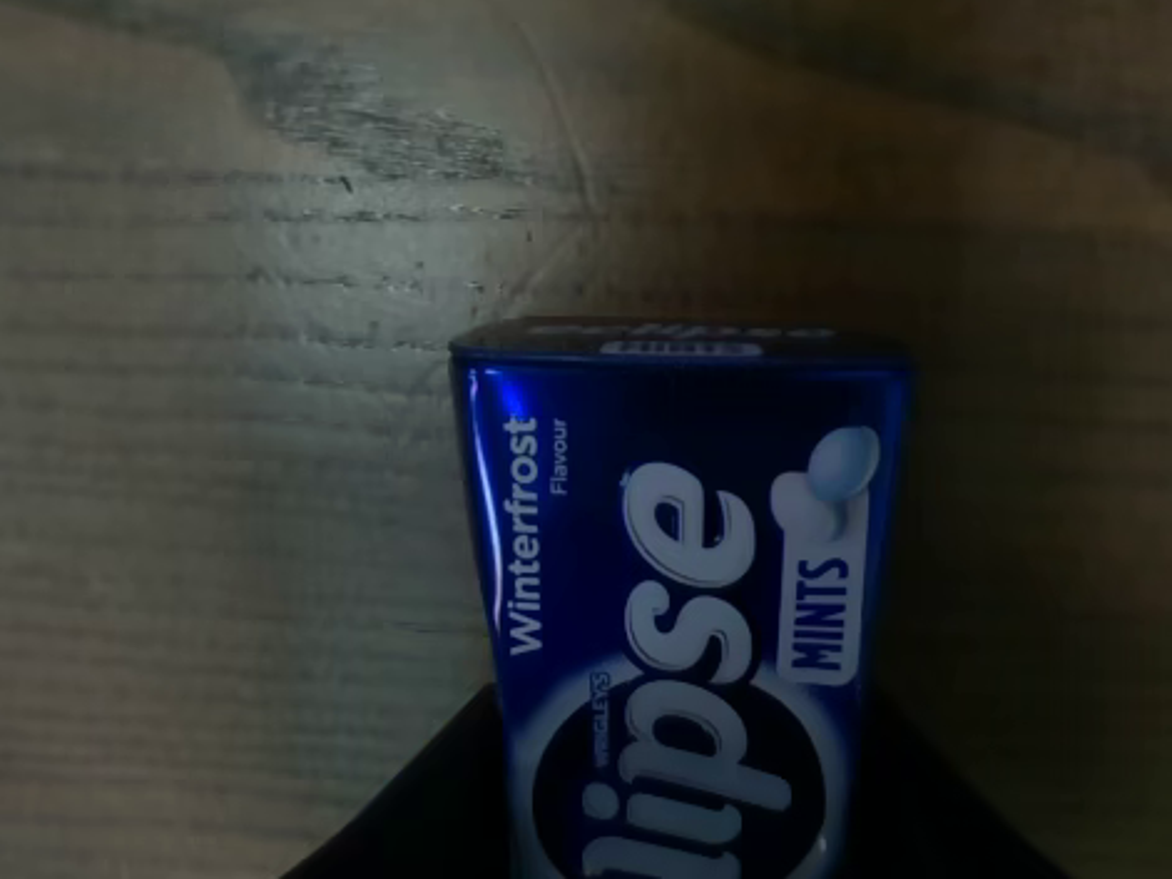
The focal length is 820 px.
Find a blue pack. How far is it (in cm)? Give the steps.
Position in the image: (683, 446)
Edges: (483, 598), (877, 598)
Size in the image = 877 - 483 = 394 px
True size ≈ 3.5 cm
Depth = focal length × true size / size in the image = 820 × 3.5 / 394 = 7.3 cm
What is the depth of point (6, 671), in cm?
10.1
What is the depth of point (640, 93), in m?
0.085
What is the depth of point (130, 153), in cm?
8.6
